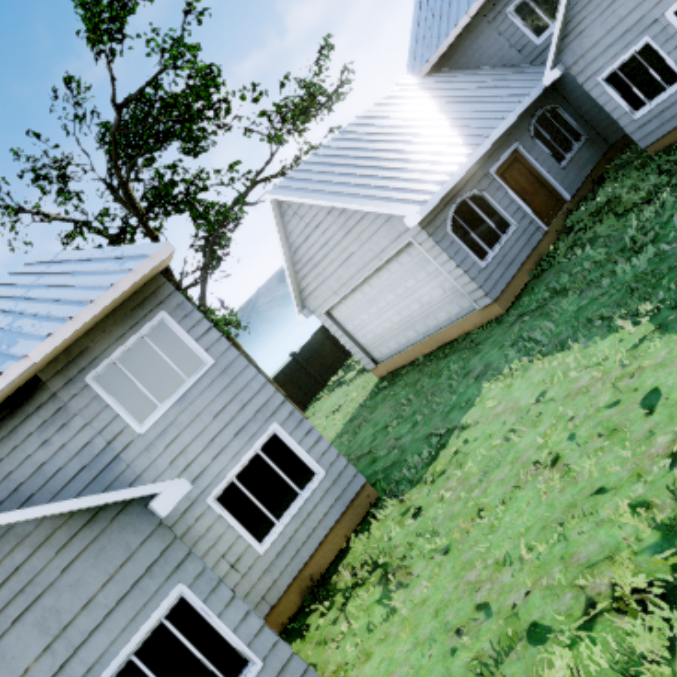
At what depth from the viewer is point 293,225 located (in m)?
17.6

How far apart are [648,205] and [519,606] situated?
10.3m

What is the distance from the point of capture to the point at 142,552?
6.53 metres

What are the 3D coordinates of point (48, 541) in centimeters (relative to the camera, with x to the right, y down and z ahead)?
(-325, 228, 612)

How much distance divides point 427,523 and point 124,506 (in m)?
4.88

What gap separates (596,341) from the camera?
1032 cm

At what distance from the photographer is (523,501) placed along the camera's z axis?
803 centimetres

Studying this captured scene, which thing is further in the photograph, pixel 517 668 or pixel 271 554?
pixel 271 554

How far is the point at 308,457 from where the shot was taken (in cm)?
1119

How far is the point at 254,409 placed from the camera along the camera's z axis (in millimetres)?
11008

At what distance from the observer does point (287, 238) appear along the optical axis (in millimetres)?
18103

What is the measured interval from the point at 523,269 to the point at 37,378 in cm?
1210

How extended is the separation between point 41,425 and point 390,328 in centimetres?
1133

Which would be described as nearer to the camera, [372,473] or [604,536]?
[604,536]

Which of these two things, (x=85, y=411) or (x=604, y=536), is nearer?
(x=604, y=536)

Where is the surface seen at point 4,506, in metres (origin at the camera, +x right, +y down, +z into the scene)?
(-5.23, 2.64, 8.47)

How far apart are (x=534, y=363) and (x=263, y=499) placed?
557 centimetres

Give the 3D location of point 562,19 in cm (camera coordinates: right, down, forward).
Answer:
(508, -744, 1502)

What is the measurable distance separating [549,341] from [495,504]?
4.44 meters

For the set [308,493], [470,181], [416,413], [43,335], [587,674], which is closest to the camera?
[587,674]

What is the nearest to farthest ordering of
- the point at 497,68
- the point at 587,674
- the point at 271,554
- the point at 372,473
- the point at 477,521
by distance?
the point at 587,674
the point at 477,521
the point at 271,554
the point at 372,473
the point at 497,68

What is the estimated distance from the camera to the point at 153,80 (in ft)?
55.4

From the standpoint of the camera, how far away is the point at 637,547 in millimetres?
6099
